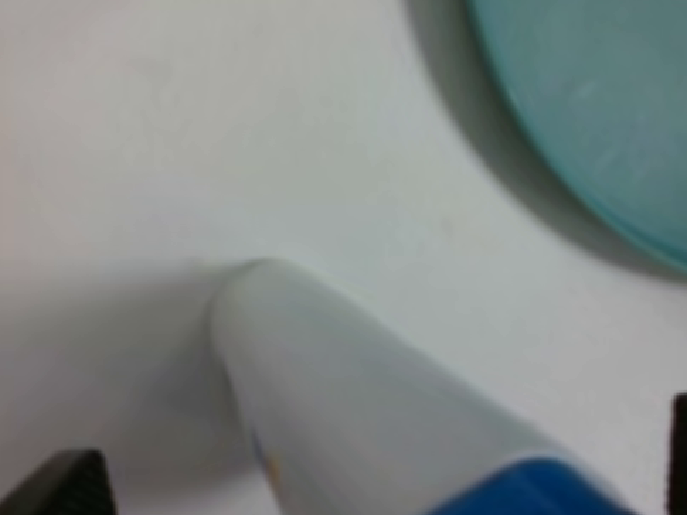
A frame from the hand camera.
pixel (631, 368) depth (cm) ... 26
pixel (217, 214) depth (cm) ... 22
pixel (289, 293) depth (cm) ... 20
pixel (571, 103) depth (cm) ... 23
